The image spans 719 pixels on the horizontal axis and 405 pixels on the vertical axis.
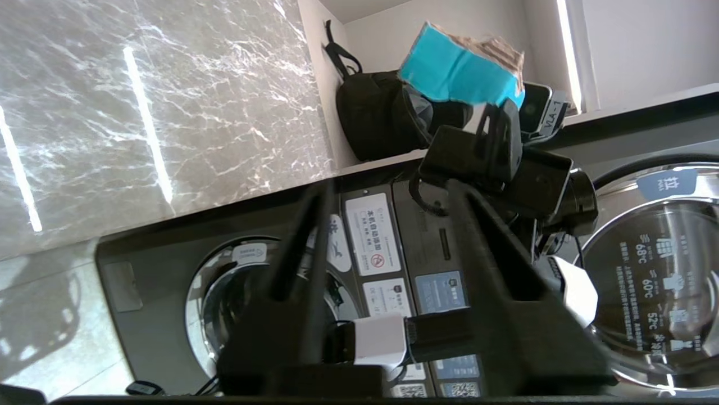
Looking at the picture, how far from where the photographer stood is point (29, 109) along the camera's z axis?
272 mm

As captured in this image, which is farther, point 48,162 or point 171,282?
point 171,282

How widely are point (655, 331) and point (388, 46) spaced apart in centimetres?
101.4

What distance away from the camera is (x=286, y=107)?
0.69m

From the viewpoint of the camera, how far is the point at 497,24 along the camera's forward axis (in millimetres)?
1053

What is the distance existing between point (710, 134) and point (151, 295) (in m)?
1.43

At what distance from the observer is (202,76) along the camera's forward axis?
0.47 meters

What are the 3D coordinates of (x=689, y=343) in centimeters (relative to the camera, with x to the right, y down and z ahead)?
(66.9, 27.2, 73.2)

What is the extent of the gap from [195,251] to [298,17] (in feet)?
2.28

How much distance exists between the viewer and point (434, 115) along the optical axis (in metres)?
0.95

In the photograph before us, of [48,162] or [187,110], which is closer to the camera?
[48,162]

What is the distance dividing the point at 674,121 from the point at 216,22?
0.82m

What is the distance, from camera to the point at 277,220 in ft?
3.19

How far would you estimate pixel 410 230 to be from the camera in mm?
853

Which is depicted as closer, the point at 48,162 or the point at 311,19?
the point at 48,162

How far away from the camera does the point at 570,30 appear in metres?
0.73

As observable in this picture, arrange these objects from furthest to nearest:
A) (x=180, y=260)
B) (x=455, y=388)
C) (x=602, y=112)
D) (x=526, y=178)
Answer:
(x=180, y=260), (x=455, y=388), (x=602, y=112), (x=526, y=178)

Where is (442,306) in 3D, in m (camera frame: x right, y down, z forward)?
(0.195, 0.226, 0.844)

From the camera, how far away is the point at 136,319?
1.17 metres

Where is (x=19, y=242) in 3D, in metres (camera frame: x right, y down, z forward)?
(-0.233, 0.023, 0.251)

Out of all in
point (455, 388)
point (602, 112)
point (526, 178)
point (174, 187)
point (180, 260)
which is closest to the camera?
point (526, 178)

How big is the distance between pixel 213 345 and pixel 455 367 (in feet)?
2.31

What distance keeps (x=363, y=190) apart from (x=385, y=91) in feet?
0.85
